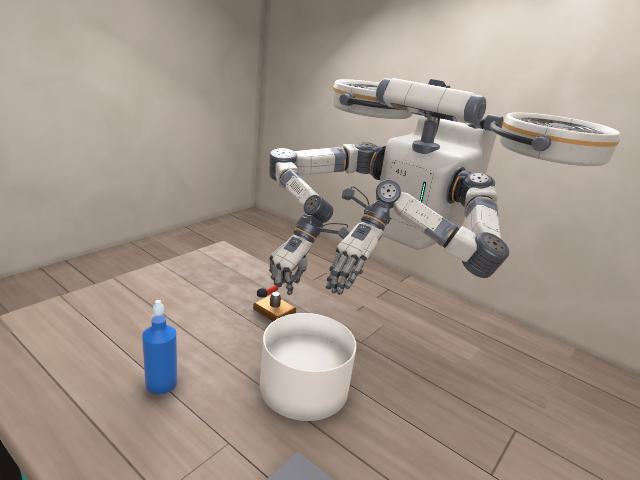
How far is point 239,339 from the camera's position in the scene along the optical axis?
115.7cm

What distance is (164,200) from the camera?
3.340 metres

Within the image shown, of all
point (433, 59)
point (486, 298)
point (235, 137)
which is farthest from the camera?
point (235, 137)

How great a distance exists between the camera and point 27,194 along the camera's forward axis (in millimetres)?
2599

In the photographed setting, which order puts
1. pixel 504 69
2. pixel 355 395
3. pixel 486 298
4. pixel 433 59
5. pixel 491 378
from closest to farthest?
pixel 355 395
pixel 491 378
pixel 504 69
pixel 433 59
pixel 486 298

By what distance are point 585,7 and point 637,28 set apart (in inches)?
10.08

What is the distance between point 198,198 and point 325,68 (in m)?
1.379

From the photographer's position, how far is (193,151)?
3389 mm

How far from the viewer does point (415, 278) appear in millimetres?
3217

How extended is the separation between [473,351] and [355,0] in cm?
230.2

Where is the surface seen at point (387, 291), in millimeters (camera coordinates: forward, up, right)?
(3009, -340, 445)

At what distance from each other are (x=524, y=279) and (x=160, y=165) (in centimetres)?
252.0

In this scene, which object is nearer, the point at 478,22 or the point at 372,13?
the point at 478,22

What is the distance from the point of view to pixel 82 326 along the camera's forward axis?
44.63 inches

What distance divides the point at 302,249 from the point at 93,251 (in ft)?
7.915

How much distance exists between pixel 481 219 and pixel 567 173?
168.9cm

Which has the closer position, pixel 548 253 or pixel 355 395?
pixel 355 395

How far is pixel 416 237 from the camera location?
1358 millimetres

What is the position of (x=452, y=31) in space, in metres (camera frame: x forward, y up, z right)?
(2.634, 1.204, 0.765)

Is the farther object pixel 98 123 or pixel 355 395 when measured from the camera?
pixel 98 123

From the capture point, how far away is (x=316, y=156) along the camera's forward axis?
135.8 centimetres

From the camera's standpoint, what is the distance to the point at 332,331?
1.066 m

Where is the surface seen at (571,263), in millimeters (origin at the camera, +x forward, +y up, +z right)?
(2559, -132, 1412)
